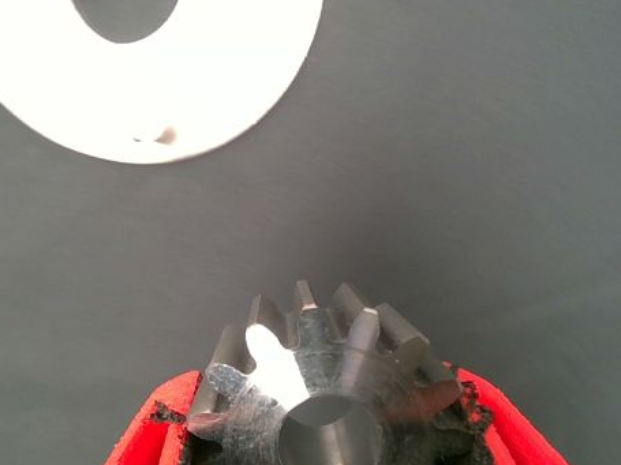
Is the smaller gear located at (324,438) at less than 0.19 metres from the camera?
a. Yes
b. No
a

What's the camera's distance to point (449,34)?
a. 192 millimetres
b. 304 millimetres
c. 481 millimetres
a

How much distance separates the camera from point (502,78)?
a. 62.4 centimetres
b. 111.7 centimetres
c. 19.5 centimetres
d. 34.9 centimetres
c

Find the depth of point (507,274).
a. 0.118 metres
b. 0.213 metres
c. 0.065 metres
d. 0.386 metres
b

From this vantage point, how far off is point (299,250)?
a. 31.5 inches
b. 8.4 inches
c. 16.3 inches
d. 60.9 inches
b

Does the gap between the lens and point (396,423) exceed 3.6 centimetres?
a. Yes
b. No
a

